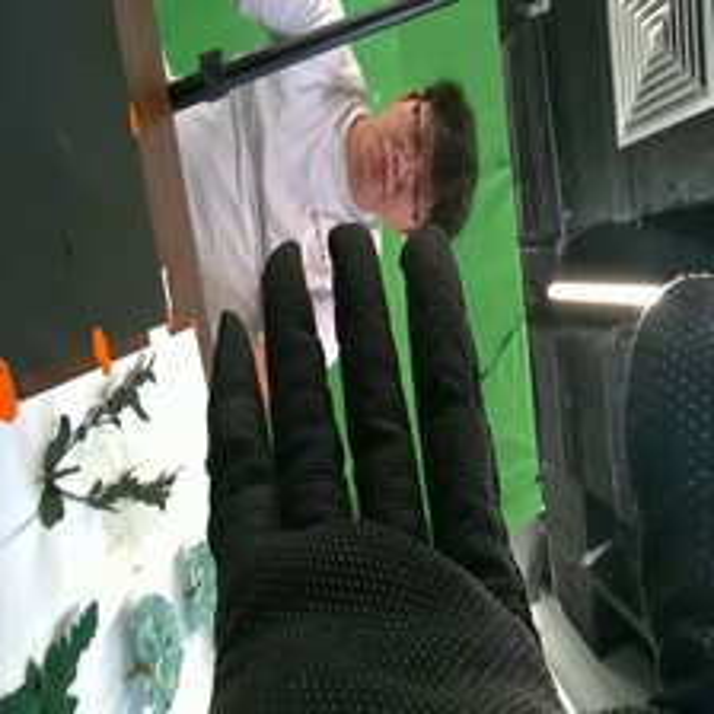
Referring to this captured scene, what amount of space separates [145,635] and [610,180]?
103.22 inches

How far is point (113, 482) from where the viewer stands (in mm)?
240

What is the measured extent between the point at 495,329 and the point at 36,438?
156.6 centimetres

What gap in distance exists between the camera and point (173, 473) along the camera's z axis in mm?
326

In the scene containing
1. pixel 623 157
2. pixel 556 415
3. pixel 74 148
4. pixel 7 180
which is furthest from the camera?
pixel 556 415

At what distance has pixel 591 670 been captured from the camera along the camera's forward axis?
10.046ft

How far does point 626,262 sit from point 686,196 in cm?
38.1

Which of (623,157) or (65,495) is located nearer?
(65,495)

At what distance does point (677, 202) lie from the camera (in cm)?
181.6

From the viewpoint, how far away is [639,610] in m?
2.628

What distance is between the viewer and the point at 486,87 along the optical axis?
1.527 metres

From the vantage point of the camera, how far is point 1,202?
7.35 inches

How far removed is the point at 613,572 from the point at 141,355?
11.216ft

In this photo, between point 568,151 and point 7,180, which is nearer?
point 7,180

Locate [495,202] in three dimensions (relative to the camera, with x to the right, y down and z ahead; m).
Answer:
(0.573, -0.366, 1.525)

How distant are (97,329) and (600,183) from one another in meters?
2.650

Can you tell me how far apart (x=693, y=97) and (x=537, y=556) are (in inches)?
117.36

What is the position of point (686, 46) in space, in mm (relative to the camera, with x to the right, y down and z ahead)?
(1338, -714, 1470)

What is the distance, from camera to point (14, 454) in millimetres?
172

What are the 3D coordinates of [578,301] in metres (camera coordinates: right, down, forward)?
(1.492, -0.209, 2.451)

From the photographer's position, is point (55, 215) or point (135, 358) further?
point (135, 358)

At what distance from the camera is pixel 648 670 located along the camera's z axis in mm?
2886

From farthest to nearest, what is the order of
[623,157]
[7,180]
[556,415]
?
[556,415]
[623,157]
[7,180]
